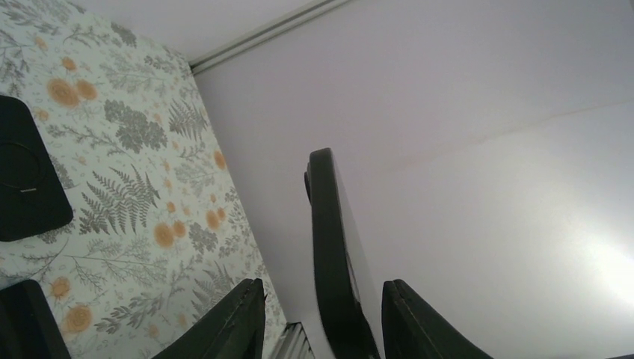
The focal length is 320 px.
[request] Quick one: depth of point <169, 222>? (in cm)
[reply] 53.1 cm
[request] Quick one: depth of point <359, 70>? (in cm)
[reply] 77.7 cm
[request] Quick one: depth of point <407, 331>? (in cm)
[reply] 6.8 cm
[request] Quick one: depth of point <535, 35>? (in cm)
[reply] 70.3 cm
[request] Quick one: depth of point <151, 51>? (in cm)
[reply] 65.3 cm
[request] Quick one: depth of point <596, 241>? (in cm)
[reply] 71.9 cm
